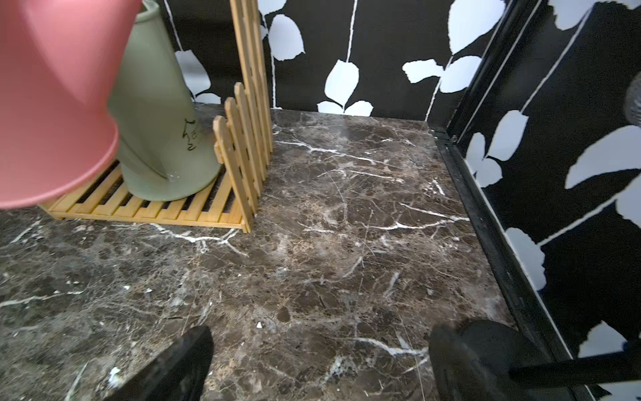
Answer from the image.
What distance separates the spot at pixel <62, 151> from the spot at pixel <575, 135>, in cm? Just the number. 55.7
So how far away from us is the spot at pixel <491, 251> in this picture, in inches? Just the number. 14.3
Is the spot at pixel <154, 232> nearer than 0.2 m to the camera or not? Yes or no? no
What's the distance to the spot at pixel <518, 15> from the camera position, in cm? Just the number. 41.1
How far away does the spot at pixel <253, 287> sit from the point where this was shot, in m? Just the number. 0.291
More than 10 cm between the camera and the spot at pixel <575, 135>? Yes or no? yes
